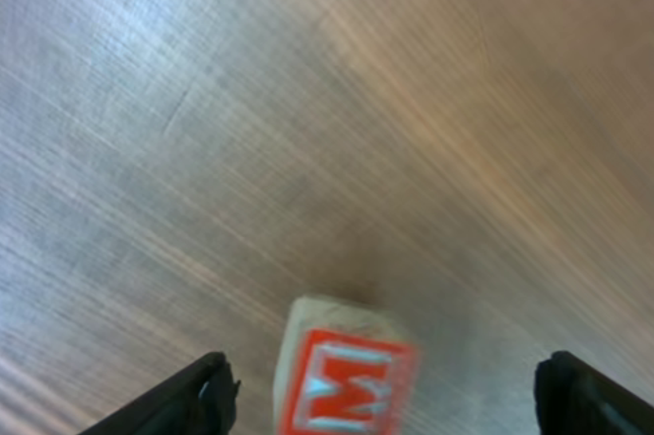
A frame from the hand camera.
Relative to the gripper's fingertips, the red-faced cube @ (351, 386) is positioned 1.0 centimetres left, 1.7 centimetres down and 1.3 centimetres forward.
